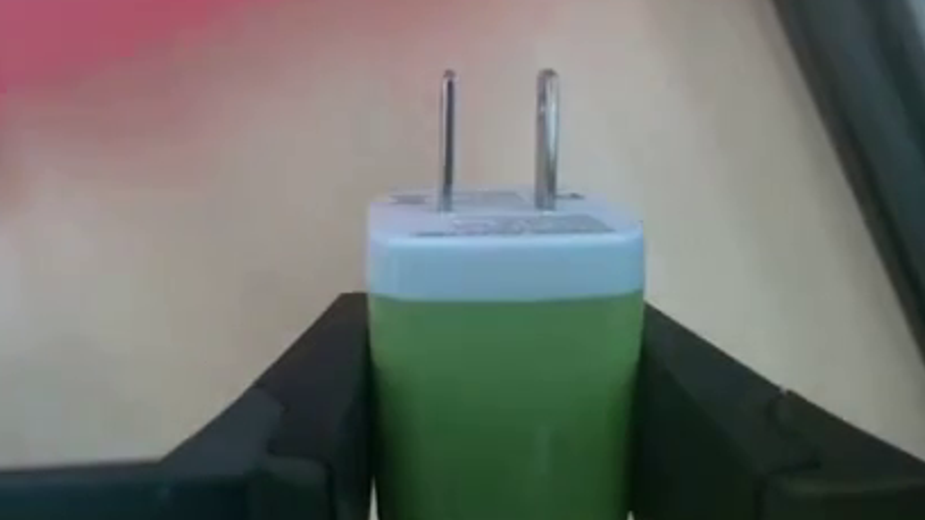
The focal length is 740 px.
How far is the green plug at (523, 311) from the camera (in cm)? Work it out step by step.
Physical size ~ 3.2 cm
Edges: (369, 311), (642, 311)
Apparent size = 642 - 369 = 273 px
Depth = focal length * physical size / apparent size = 740 * 3.2 / 273 = 8.7 cm
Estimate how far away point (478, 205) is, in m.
0.097
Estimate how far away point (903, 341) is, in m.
0.198
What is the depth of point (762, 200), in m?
0.198
